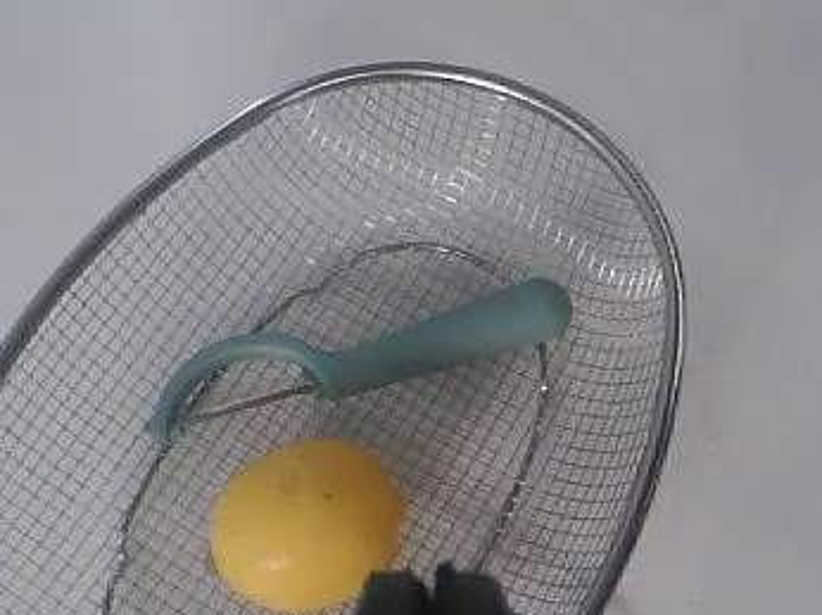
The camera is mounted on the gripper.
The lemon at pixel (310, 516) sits 14.5 in from the camera.
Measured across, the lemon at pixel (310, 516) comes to 2.4 in.
